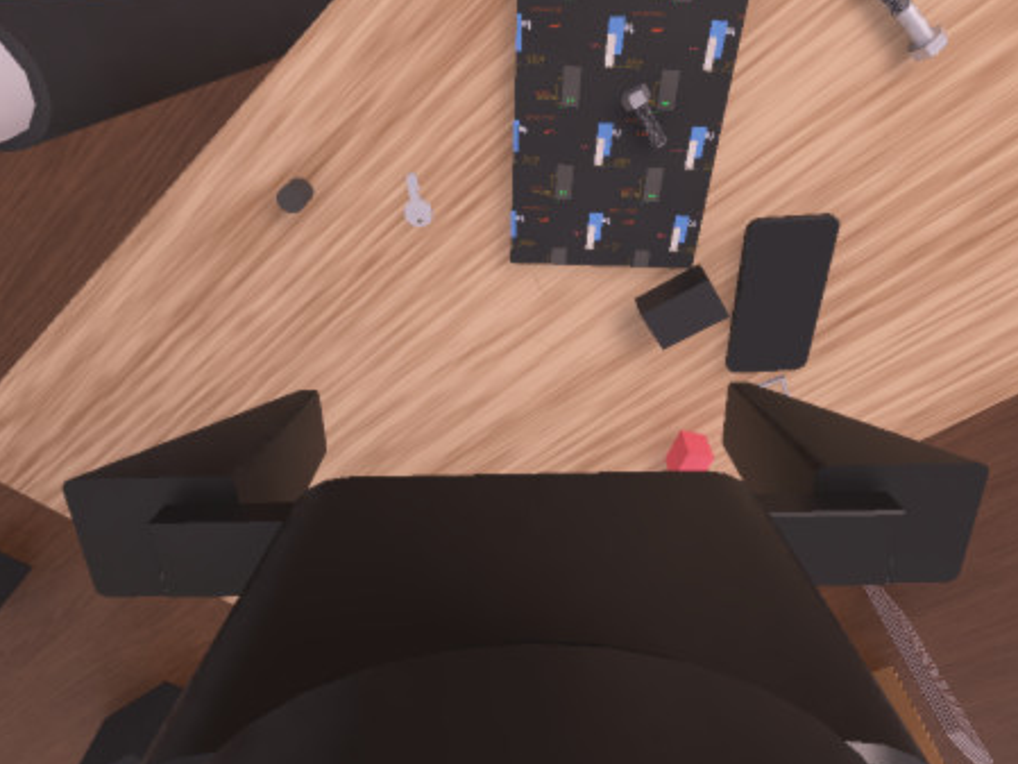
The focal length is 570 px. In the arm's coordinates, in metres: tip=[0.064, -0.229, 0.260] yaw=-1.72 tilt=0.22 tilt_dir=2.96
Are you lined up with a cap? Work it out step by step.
Cap: pixel (295, 196)
Where the gripper would land: (521, 134)
Offset right in the picture ≈ -0.158 m
Offset up in the picture ≈ -0.037 m
Picture right, in the arm's axes = (cos(yaw), sin(yaw)) = (cos(-1.72), sin(-1.72)) = (-0.149, -0.989)
Picture up, in the arm's axes = (-sin(yaw), cos(yaw)) = (0.989, -0.149)
Move = offset right · picture right + offset up · picture up = -0.158 · (-0.149, -0.989) + (-0.037) · (0.989, -0.149) = (-0.013, 0.162) m
Goal = tip + move = (0.064, -0.229) + (-0.013, 0.162) = (0.051, -0.067) m
Distance to move = √((-0.013)² + 0.162²) = 0.163 m
Lined up (within 0.02 m)? 0.163 ≥ 0.02, so no
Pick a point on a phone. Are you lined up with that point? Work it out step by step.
Phone: pixel (781, 291)
Where the gripper would land: (521, 134)
Offset right in the picture ≈ 0.205 m
Offset up in the picture ≈ -0.127 m
Picture right, in the arm's axes = (cos(yaw), sin(yaw)) = (cos(-1.72), sin(-1.72)) = (-0.149, -0.989)
Picture up, in the arm's axes = (-sin(yaw), cos(yaw)) = (0.989, -0.149)
Move = offset right · picture right + offset up · picture up = 0.205 · (-0.149, -0.989) + (-0.127) · (0.989, -0.149) = (-0.156, -0.184) m
Goal = tip + move = (0.064, -0.229) + (-0.156, -0.184) = (-0.092, -0.413) m
Distance to move = √((-0.156)² + (-0.184)²) = 0.241 m
Lined up (within 0.02 m)? 0.241 ≥ 0.02, so no
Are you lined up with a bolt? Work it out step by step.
Bolt: pixel (645, 114)
Where the gripper would land: (521, 134)
Offset right in the picture ≈ 0.081 m
Offset up in the picture ≈ 0.014 m
Picture right, in the arm's axes = (cos(yaw), sin(yaw)) = (cos(-1.72), sin(-1.72)) = (-0.149, -0.989)
Picture up, in the arm's axes = (-sin(yaw), cos(yaw)) = (0.989, -0.149)
Move = offset right · picture right + offset up · picture up = 0.081 · (-0.149, -0.989) + 0.014 · (0.989, -0.149) = (0.002, -0.082) m
Goal = tip + move = (0.064, -0.229) + (0.002, -0.082) = (0.066, -0.311) m
Distance to move = √(0.002² + (-0.082)²) = 0.082 m
Lined up (within 0.02 m)? 0.082 ≥ 0.02, so no
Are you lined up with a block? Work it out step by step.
Block: pixel (681, 307)
Where the gripper would land: (521, 134)
Offset right in the picture ≈ 0.122 m
Offset up in the picture ≈ -0.129 m
Picture right, in the arm's axes = (cos(yaw), sin(yaw)) = (cos(-1.72), sin(-1.72)) = (-0.149, -0.989)
Picture up, in the arm's axes = (-sin(yaw), cos(yaw)) = (0.989, -0.149)
Move = offset right · picture right + offset up · picture up = 0.122 · (-0.149, -0.989) + (-0.129) · (0.989, -0.149) = (-0.146, -0.101) m
Goal = tip + move = (0.064, -0.229) + (-0.146, -0.101) = (-0.082, -0.330) m
Distance to move = √((-0.146)² + (-0.101)²) = 0.178 m
Lined up (within 0.02 m)? 0.178 ≥ 0.02, so no
